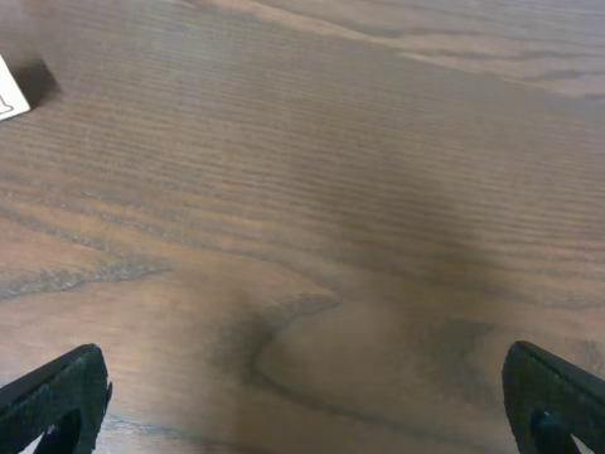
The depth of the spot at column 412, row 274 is 8.1 in.
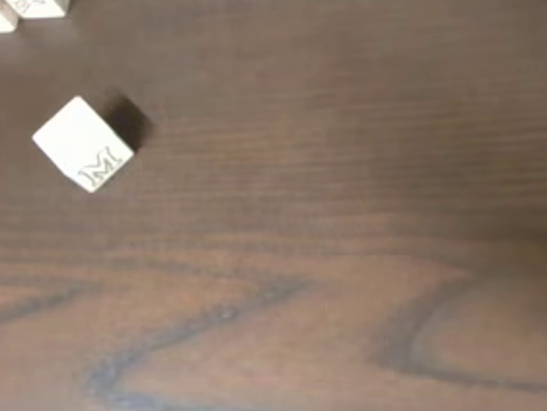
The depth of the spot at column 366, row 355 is 11.3 in.
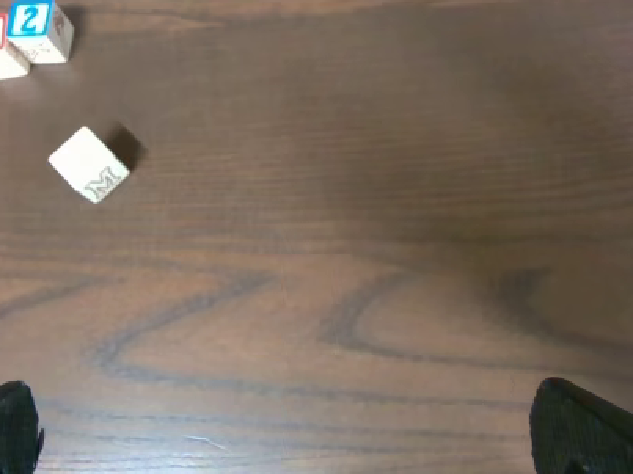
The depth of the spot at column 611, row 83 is 12.9 in.
